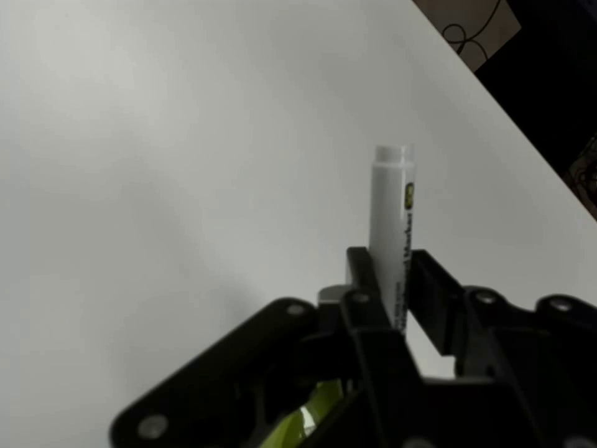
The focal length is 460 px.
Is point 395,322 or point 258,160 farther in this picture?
point 258,160

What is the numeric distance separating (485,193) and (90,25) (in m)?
0.311

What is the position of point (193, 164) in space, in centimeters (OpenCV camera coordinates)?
(-6.8, -3.9, 29.8)

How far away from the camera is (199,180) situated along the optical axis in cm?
29.6

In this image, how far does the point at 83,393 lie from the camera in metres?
0.241

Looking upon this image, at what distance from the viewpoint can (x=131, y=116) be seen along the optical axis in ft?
0.975

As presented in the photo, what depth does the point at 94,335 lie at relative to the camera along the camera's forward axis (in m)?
0.251

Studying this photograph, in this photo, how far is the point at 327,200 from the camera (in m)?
0.318

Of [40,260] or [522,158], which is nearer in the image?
[40,260]

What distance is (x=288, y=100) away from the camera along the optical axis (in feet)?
1.098

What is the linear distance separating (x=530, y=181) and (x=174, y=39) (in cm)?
30.0

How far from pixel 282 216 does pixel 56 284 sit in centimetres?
13.7

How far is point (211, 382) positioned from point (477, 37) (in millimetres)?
1401

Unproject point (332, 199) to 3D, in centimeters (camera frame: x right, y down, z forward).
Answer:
(2.4, -1.7, 31.9)

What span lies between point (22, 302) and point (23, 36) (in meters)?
0.169

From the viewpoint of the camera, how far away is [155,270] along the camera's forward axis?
0.888 ft

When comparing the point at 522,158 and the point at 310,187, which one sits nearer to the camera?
the point at 310,187

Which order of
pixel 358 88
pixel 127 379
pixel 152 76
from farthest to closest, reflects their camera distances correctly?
pixel 358 88 → pixel 152 76 → pixel 127 379

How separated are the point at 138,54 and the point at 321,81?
0.429 ft

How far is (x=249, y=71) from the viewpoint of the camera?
0.333 m

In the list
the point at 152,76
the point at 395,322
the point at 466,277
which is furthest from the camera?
the point at 466,277

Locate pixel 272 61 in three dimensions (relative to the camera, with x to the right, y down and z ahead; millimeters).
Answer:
(-19, -121, 341)

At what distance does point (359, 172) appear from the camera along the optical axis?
1.089ft
